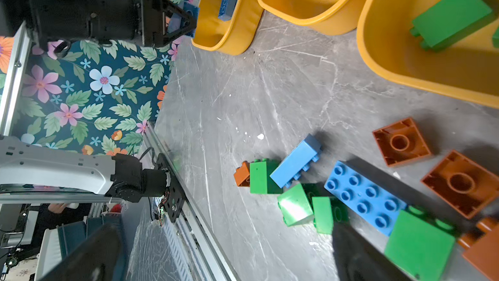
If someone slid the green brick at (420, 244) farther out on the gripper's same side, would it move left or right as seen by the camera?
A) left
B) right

B) right

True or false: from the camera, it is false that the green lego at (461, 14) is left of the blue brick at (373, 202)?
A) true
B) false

A) true

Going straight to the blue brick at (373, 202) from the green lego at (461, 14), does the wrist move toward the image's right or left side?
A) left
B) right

A) left

